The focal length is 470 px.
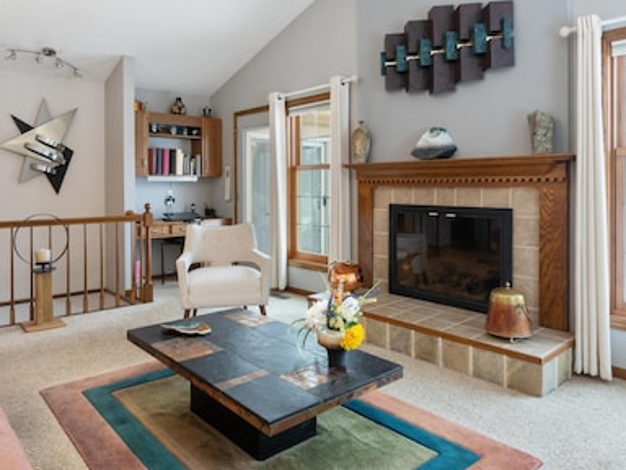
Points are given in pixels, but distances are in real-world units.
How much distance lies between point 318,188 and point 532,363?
9.28ft

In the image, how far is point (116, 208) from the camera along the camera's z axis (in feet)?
16.6

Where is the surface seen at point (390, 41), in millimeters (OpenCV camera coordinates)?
(671, -1707, 4092)

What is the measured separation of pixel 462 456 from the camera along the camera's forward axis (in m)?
2.26

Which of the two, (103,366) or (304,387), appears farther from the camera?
(103,366)

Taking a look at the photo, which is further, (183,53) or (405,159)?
(183,53)

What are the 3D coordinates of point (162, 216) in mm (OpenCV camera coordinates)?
(-1915, -245, 5820)

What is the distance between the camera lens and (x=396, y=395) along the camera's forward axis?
9.33 ft

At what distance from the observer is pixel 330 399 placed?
1.93 m

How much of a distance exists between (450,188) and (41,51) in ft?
13.4

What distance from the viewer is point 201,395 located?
8.05ft

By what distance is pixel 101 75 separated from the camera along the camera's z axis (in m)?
5.08

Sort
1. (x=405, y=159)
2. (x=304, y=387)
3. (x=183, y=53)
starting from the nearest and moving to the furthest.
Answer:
(x=304, y=387)
(x=405, y=159)
(x=183, y=53)

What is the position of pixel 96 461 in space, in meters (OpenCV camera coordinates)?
(-0.95, 0.98, 2.08)

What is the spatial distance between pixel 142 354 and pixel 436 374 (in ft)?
6.48

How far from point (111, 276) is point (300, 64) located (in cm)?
321

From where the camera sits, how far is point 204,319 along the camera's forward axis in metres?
2.86

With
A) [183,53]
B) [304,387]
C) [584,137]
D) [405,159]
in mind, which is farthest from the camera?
[183,53]

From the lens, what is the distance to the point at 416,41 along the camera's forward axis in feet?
12.8

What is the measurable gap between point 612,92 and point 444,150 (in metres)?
1.11

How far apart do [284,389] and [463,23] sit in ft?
10.0

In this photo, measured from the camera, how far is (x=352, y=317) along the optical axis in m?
2.14

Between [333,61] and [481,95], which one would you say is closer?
[481,95]
